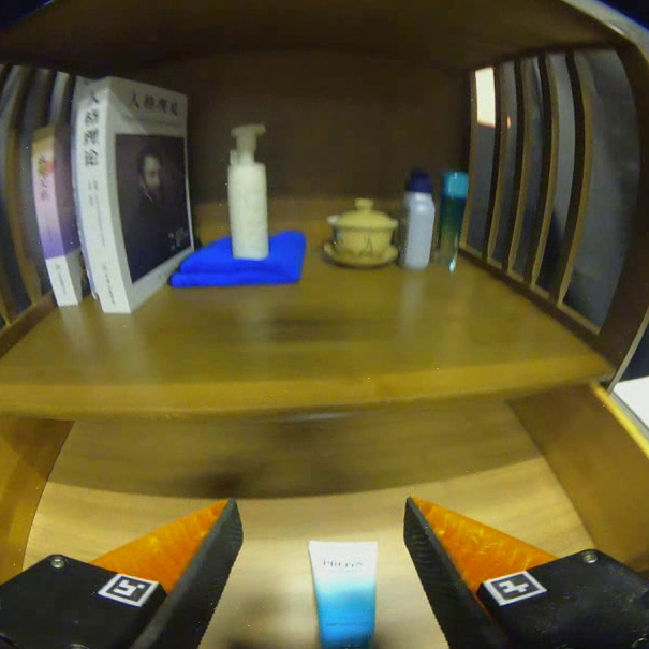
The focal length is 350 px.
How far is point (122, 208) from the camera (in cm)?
25.0
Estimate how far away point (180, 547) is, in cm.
9.8
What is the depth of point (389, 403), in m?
0.199
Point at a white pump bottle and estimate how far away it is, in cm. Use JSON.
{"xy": [248, 198], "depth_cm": 34.0}
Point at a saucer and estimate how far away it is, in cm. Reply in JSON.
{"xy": [362, 260], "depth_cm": 37.8}
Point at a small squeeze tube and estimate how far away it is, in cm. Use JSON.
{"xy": [343, 601], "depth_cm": 17.4}
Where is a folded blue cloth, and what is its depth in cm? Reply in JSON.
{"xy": [247, 270], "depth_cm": 34.5}
